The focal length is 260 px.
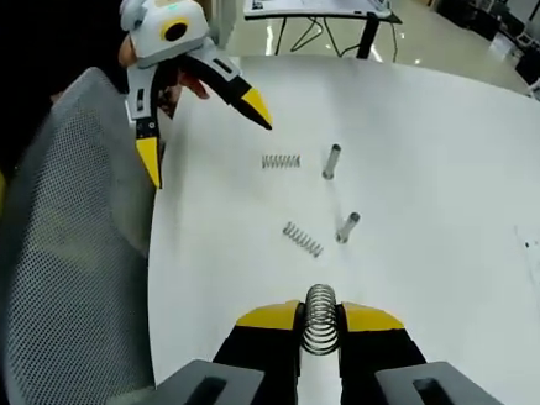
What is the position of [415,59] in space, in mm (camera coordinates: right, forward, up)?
(1360, 1971, 1395)

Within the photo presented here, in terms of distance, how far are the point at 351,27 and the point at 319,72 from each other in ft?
8.073

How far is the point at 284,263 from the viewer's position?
0.295 m

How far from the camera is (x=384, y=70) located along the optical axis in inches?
19.50

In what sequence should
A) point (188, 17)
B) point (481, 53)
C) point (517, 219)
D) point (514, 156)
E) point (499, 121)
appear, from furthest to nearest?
1. point (481, 53)
2. point (499, 121)
3. point (514, 156)
4. point (517, 219)
5. point (188, 17)

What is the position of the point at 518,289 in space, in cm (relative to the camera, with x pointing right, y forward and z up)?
(37.7, 25.3, -14.7)

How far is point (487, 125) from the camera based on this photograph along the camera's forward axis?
42.8 centimetres

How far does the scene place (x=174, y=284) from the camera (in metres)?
0.282

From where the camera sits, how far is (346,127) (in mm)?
399

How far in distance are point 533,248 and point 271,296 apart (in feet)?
1.509

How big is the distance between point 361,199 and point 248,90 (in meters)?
0.200

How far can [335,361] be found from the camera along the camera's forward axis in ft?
0.785

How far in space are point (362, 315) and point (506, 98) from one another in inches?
33.87

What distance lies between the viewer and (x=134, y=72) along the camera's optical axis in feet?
0.730

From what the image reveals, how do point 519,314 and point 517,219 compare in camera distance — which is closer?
point 519,314

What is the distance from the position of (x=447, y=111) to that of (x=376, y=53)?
198.7cm

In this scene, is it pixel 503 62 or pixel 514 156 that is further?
pixel 503 62

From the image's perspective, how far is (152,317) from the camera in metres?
0.262

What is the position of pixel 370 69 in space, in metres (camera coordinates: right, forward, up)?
(0.211, 0.493, 0.294)

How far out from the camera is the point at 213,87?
0.870 ft

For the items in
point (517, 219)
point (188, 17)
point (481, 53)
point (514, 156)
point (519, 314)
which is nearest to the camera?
point (188, 17)

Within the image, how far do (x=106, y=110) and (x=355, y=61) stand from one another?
0.507 metres

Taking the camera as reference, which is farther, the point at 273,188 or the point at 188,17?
the point at 273,188
